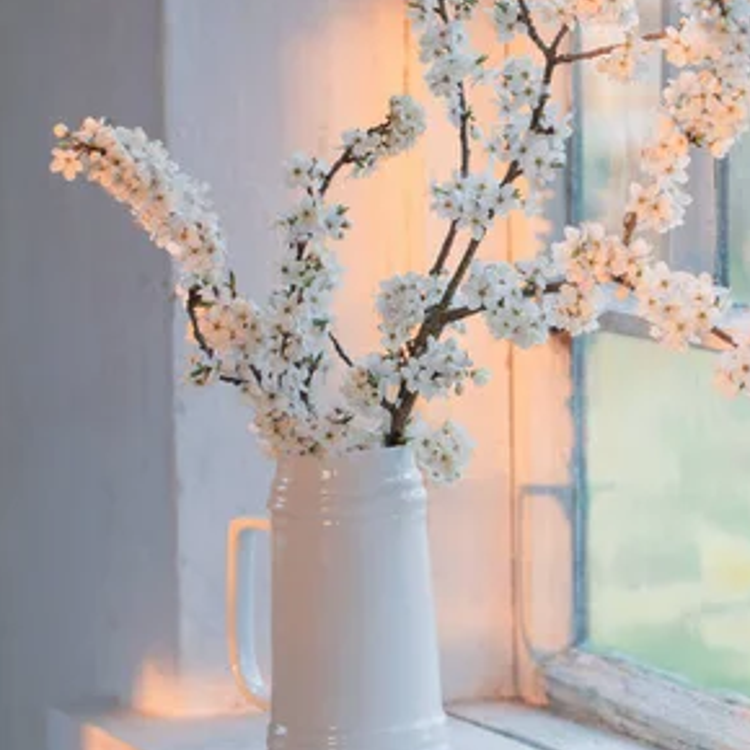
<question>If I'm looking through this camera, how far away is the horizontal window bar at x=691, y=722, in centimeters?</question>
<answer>Maybe 226.1 cm.</answer>
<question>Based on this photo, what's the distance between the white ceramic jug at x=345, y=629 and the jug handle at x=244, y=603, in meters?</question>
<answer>That's roughly 0.166 m.</answer>
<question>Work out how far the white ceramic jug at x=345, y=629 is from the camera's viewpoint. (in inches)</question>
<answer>Roughly 84.9 in.</answer>
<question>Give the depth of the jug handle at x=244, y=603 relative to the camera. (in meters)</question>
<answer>Roughly 2.305 m from the viewpoint.</answer>
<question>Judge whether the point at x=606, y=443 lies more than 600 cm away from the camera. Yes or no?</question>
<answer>no</answer>
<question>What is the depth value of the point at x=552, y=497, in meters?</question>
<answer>I'd say 2.429 m.</answer>
